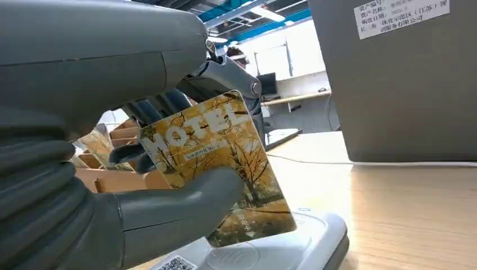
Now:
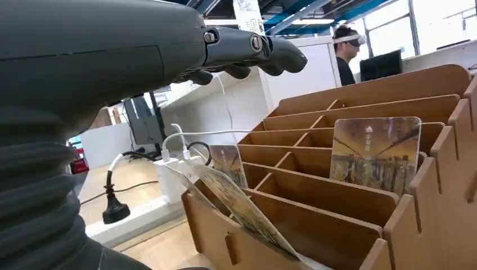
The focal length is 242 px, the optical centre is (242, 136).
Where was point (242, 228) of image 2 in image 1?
[105, 170]
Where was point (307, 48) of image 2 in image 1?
hidden
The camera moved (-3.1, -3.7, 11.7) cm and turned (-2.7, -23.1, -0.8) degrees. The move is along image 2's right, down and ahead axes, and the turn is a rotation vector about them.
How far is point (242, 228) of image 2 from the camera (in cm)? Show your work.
Match in image 1: (105, 170)
Lens distortion: small
Corrected for the turn = (105, 170) rotated by (2.7, 23.1, 0.8) degrees = (215, 154)
Shift in y = 154 - 228 = -74 px
Pixels from centre = 154 - 136 = 18 px
Depth = (focal length * move down - pixels from centre * move ahead) / shift = (242 * (-3.7) - 18 * 11.7) / (-74) = (-895.4 - 210.6) / (-74) = -1106 / (-74) = 14.9 cm
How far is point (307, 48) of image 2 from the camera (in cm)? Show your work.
Match in image 1: hidden, so can't triangulate
Depth by eye ~ 48.2 cm
